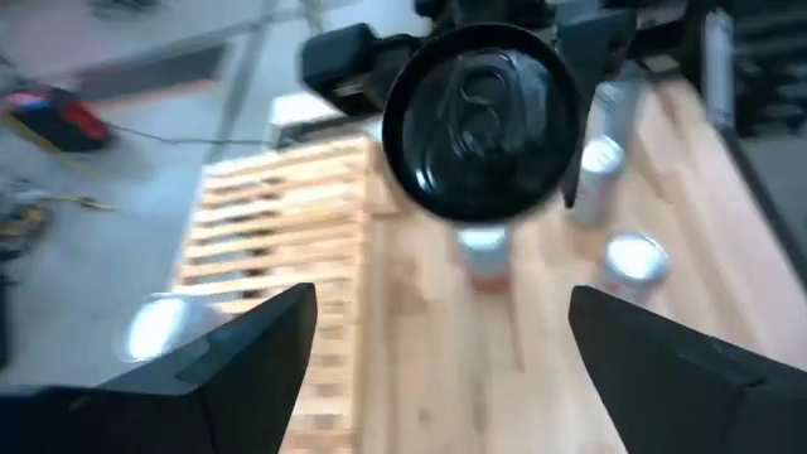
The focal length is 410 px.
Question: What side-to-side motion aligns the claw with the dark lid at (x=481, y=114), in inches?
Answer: Right 0.4 in.

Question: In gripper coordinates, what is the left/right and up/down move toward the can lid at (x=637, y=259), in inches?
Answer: Right 8.6 in / down 4.3 in.

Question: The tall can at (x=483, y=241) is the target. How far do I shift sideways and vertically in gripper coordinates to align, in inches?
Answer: Right 3.0 in / down 4.5 in.

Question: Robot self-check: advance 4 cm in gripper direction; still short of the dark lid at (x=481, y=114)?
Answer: No.

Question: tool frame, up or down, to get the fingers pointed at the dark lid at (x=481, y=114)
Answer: Up.

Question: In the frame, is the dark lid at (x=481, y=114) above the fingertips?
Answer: Yes.

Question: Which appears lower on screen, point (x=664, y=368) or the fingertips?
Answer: Point (x=664, y=368).

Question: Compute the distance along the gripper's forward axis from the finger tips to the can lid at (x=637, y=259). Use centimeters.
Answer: 27.5 cm.

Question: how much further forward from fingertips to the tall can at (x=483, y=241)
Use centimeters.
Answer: 33.5 cm.

